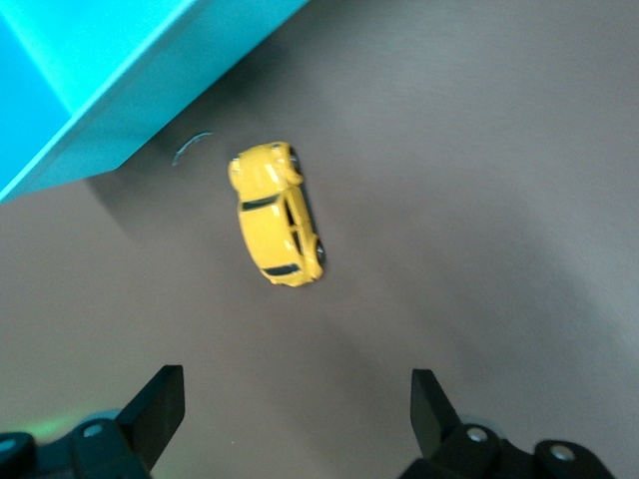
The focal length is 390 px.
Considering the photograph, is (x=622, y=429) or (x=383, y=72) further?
(x=622, y=429)

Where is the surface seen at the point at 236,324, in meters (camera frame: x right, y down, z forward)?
(-0.075, 0.070, 0.334)

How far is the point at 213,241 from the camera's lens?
31.7 centimetres

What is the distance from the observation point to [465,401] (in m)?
0.301

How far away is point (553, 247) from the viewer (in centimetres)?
25.4

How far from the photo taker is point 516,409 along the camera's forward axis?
293mm

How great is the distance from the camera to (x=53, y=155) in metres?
0.215

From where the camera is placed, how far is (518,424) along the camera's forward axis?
0.970 feet

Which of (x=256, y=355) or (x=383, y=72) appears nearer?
(x=383, y=72)

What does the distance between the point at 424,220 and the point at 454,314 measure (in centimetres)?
7.5

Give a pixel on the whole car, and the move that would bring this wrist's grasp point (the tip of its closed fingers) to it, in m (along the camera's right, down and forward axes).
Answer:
[277,216], offset (-0.020, -0.081, 0.096)

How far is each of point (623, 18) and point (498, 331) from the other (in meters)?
0.203

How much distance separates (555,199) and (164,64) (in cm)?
24.7

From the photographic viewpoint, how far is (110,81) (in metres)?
0.184

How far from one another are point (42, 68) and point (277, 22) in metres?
0.203

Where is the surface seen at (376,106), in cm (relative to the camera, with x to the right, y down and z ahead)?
(3.6, -9.1, 25.7)

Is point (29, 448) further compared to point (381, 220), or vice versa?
point (381, 220)

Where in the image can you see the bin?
(90,89)

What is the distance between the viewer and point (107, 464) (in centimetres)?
8.6
